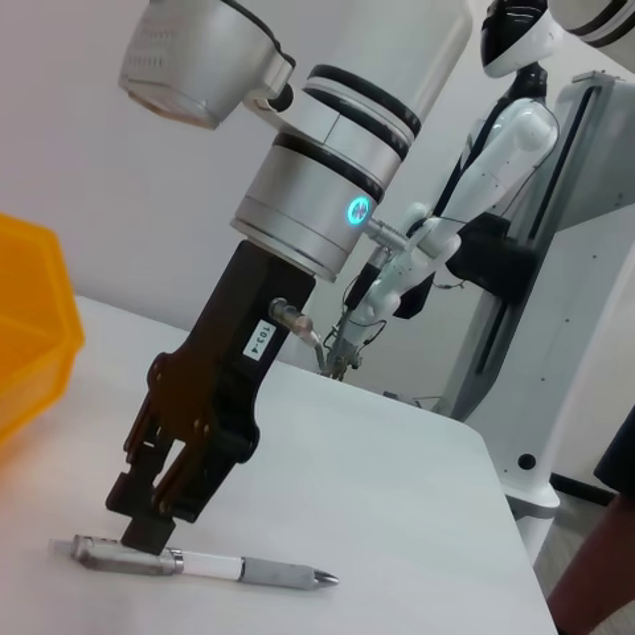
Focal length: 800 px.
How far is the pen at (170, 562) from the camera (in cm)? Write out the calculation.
Actual size ~ 14.6 cm
Opposite edges: (54, 548), (334, 584)
Size in the image = sqrt((334 - 54)**2 + (584 - 548)**2) = 282 px
Distance = focal length * actual size / size in the image = 800 * 14.6 / 282 = 41.4 cm
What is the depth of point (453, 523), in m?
0.556
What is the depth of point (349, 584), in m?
0.442
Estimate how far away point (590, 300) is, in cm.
189.8
